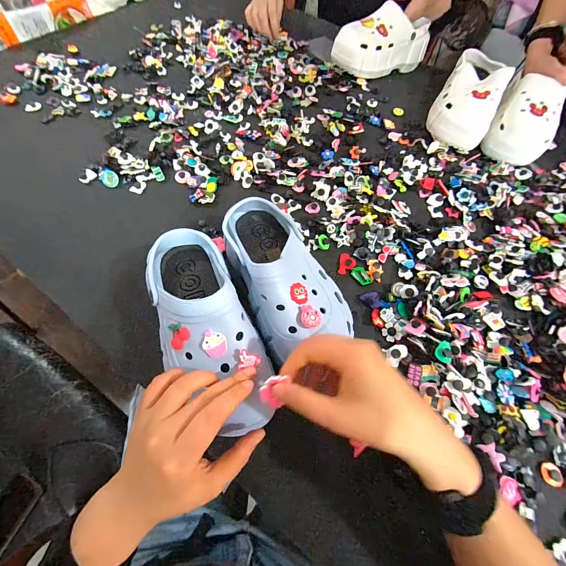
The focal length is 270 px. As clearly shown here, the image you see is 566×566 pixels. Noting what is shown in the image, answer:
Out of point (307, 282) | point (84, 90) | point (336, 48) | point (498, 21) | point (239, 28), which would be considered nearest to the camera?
point (307, 282)

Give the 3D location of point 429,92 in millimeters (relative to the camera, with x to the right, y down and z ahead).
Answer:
(357, -465, 670)

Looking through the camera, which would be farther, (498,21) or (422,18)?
(498,21)

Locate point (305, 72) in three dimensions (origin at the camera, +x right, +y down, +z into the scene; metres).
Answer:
(0.055, -0.507, 0.660)

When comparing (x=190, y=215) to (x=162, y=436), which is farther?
(x=190, y=215)

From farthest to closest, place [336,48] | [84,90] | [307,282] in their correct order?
[336,48] → [84,90] → [307,282]

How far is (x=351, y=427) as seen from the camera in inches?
7.74

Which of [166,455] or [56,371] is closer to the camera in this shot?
[166,455]

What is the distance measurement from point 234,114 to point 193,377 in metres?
0.556

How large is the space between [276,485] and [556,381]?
412mm

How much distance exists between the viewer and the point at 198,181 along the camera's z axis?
18.99 inches

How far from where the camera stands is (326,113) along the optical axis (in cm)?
59.6

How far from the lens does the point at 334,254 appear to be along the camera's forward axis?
1.412 ft

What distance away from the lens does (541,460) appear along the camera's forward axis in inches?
12.44

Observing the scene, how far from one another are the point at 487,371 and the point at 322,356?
27.4 cm

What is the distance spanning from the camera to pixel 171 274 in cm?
33.8

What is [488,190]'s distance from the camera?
19.75 inches

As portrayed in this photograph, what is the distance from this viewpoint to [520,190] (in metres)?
0.518

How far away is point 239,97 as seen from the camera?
1.943ft

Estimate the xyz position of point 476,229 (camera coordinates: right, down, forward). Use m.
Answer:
(0.332, -0.091, 0.470)

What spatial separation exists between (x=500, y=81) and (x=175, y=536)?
0.943 meters

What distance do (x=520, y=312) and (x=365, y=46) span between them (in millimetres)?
628

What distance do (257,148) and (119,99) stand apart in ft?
1.074
